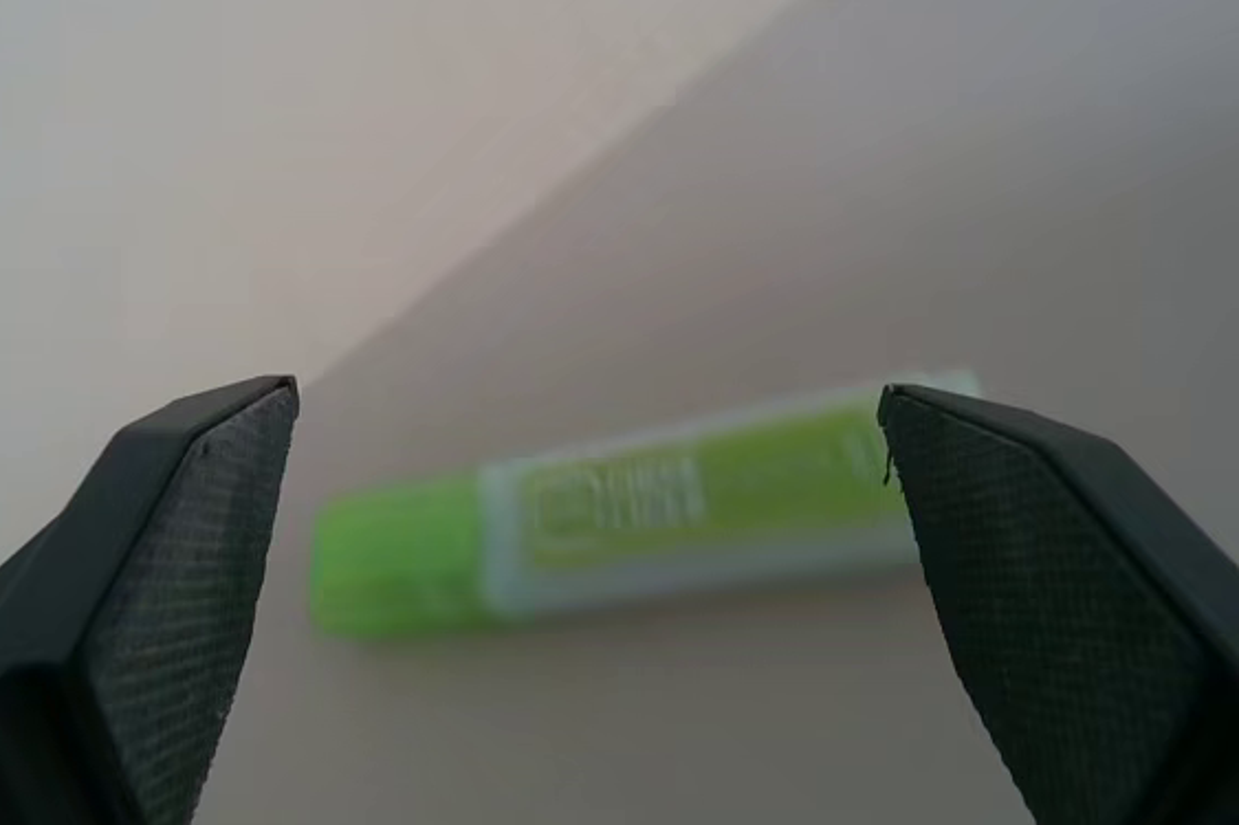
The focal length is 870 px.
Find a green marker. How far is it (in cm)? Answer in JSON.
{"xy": [766, 493], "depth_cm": 11.8}
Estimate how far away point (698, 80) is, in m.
0.184
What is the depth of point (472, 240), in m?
0.190
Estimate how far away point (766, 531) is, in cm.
11.6
